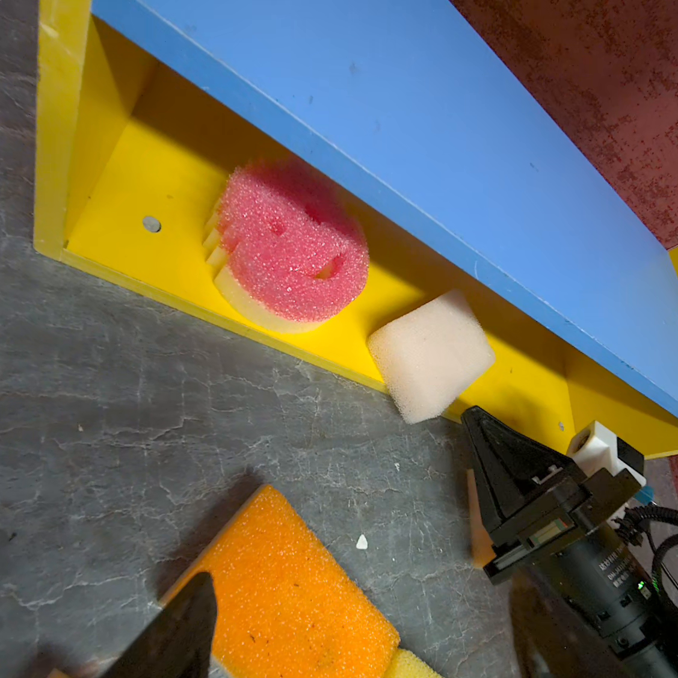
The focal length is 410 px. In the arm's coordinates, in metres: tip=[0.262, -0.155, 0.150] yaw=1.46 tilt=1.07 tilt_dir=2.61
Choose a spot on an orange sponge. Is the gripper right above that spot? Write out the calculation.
Orange sponge: pixel (305, 642)
Spot straight below the gripper: (178, 585)
Offset right in the image ~ 0.059 m
Offset up in the image ~ -0.025 m
Image right, in the arm's axes = (cos(yaw), sin(yaw)) = (cos(1.46), sin(1.46)) = (0.111, 0.994)
Image up, in the arm's axes = (-sin(yaw), cos(yaw)) = (-0.994, 0.111)
Move = offset right * image right + offset up * image up = 0.059 * (0.111, 0.994) + (-0.025) * (-0.994, 0.111) = (0.031, 0.056) m
Target = tip + move = (0.262, -0.155) + (0.031, 0.056) = (0.293, -0.099) m
Distance to move = sqrt(0.031**2 + 0.056**2) = 0.064 m
Lined up (within 0.02 m)? 0.064 >= 0.02, so no
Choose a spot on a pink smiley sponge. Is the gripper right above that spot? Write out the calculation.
Pink smiley sponge: pixel (285, 242)
Spot straight below the gripper: (178, 585)
Offset right in the image ~ 0.014 m
Offset up in the image ~ 0.169 m
Image right, in the arm's axes = (cos(yaw), sin(yaw)) = (cos(1.46), sin(1.46)) = (0.111, 0.994)
Image up, in the arm's axes = (-sin(yaw), cos(yaw)) = (-0.994, 0.111)
Move = offset right * image right + offset up * image up = 0.014 * (0.111, 0.994) + 0.169 * (-0.994, 0.111) = (-0.166, 0.033) m
Target = tip + move = (0.262, -0.155) + (-0.166, 0.033) = (0.096, -0.122) m
Distance to move = sqrt((-0.166)**2 + 0.033**2) = 0.169 m
Lined up (within 0.02 m)? 0.169 >= 0.02, so no
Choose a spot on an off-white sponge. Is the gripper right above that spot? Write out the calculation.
Off-white sponge: pixel (429, 349)
Spot straight below the gripper: (178, 585)
Offset right in the image ~ 0.136 m
Offset up in the image ~ 0.142 m
Image right, in the arm's axes = (cos(yaw), sin(yaw)) = (cos(1.46), sin(1.46)) = (0.111, 0.994)
Image up, in the arm's axes = (-sin(yaw), cos(yaw)) = (-0.994, 0.111)
Move = offset right * image right + offset up * image up = 0.136 * (0.111, 0.994) + 0.142 * (-0.994, 0.111) = (-0.126, 0.151) m
Target = tip + move = (0.262, -0.155) + (-0.126, 0.151) = (0.136, -0.004) m
Distance to move = sqrt((-0.126)**2 + 0.151**2) = 0.197 m
Lined up (within 0.02 m)? 0.197 >= 0.02, so no
